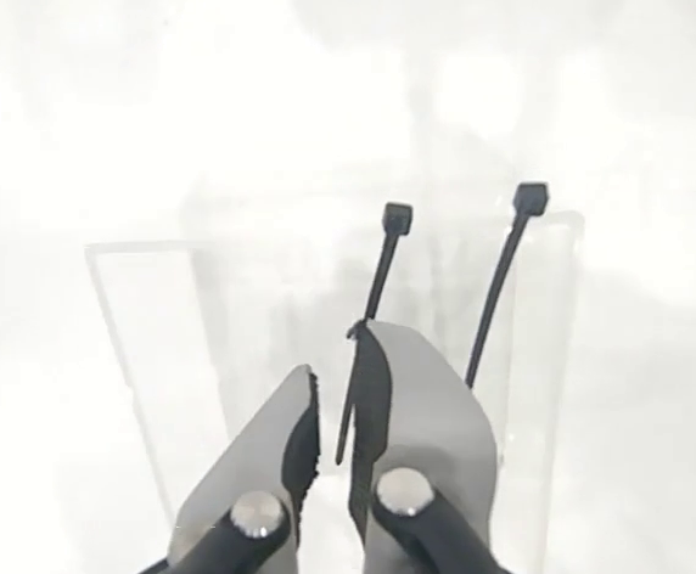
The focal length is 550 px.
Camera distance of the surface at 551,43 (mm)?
120
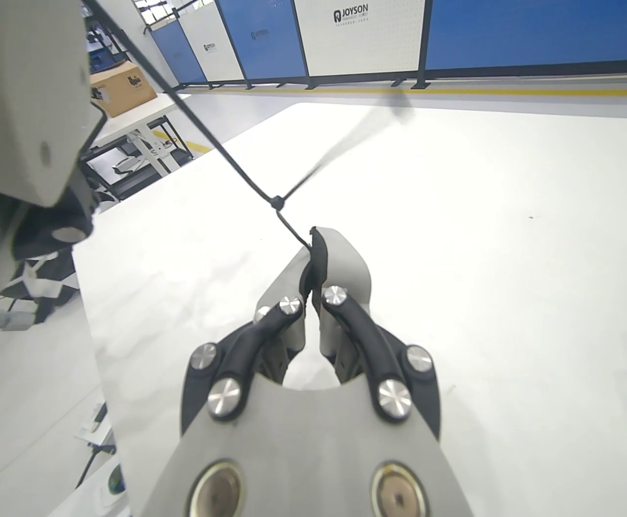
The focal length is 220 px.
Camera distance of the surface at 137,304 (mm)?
248
